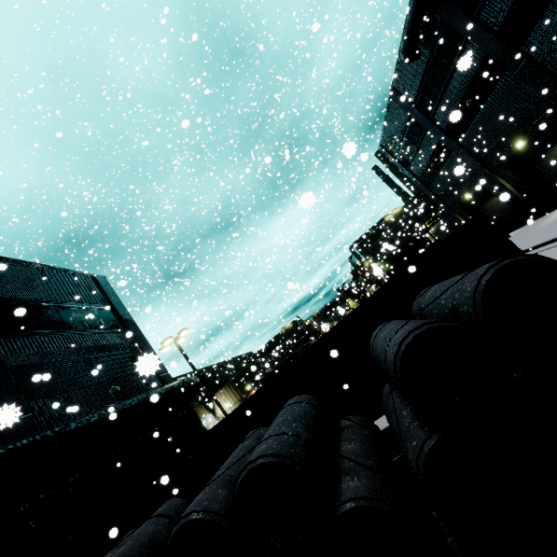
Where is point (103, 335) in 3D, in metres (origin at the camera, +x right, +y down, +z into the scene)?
(-9.08, 2.98, 15.43)

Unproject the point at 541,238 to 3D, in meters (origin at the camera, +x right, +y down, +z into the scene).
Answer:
(13.89, -2.08, 15.76)

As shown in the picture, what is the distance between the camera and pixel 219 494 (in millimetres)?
3081

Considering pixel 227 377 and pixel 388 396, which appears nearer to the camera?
pixel 388 396

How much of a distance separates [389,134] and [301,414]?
106 feet

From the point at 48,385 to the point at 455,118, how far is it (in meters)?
14.5

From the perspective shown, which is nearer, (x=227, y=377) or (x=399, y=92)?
(x=399, y=92)

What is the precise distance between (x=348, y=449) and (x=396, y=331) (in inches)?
63.9

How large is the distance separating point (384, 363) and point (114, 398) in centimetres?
1373

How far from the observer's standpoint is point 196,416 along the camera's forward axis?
54.2ft

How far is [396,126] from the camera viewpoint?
27925mm

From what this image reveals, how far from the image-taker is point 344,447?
3681mm

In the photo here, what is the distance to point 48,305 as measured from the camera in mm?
13907

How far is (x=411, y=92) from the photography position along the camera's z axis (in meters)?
23.3

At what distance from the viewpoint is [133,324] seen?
18.0m

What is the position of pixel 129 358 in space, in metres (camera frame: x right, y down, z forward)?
(-7.89, 4.28, 15.74)

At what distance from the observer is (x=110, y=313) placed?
17453 mm

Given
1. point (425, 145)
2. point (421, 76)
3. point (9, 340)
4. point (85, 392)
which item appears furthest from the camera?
point (425, 145)

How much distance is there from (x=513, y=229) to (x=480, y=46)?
15117mm

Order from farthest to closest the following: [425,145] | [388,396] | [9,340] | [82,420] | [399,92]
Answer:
1. [425,145]
2. [399,92]
3. [9,340]
4. [82,420]
5. [388,396]

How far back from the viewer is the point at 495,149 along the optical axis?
20515mm

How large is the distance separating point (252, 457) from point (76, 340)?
46.7ft

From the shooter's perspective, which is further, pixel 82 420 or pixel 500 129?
pixel 500 129
